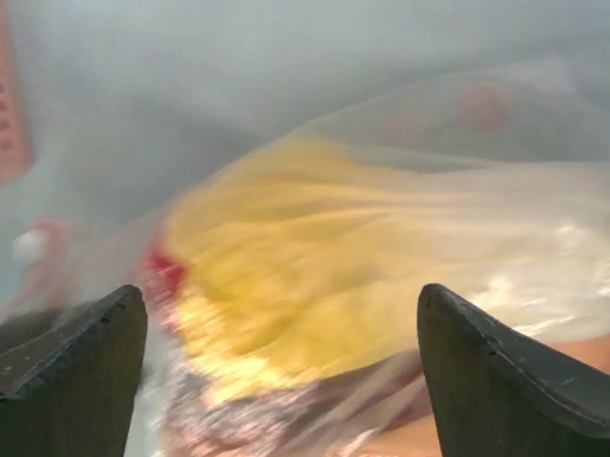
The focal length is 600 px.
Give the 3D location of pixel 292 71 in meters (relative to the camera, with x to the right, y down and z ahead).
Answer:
(-0.008, -0.095, 0.361)

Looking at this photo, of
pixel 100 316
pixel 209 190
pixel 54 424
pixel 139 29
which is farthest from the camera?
pixel 139 29

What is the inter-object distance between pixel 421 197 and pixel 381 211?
0.70 inches

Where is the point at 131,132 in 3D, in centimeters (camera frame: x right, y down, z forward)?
(-11.9, -6.6, 40.4)

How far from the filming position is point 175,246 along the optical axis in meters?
0.265

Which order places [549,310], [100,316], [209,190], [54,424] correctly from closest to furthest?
[54,424] < [100,316] < [549,310] < [209,190]

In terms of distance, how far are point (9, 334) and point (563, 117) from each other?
0.298 metres

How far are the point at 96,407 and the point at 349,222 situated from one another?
0.161 meters

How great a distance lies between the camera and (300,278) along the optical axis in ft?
0.836

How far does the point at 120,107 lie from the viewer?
1.339 feet

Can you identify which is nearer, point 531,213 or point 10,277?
point 531,213

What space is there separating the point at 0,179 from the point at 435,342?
401mm

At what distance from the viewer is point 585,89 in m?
0.301

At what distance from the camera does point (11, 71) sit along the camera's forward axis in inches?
17.51

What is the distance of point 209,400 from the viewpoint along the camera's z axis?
0.270m

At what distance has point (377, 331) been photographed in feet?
0.824

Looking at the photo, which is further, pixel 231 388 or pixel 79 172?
pixel 79 172

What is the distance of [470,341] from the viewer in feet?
0.351

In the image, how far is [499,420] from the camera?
94 millimetres

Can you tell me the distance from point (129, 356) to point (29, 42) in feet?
1.284

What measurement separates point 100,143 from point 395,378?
0.268m

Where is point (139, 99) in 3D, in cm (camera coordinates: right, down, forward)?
(-11.3, -8.8, 40.2)
